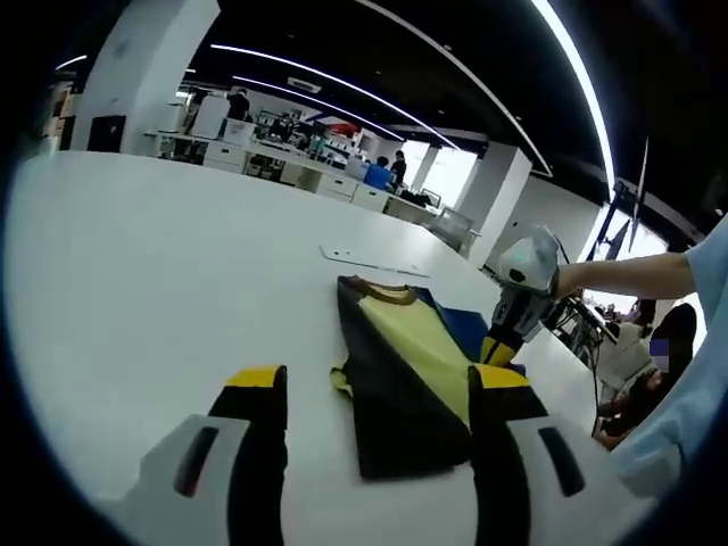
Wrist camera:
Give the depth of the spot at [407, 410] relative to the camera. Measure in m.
0.195 metres
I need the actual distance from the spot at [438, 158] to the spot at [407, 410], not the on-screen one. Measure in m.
6.386 metres
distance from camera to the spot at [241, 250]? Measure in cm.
35.1 centimetres
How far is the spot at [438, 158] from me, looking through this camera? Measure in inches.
221.9 inches
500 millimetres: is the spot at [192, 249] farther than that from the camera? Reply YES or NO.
NO
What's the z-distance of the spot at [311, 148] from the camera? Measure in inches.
199.2 inches
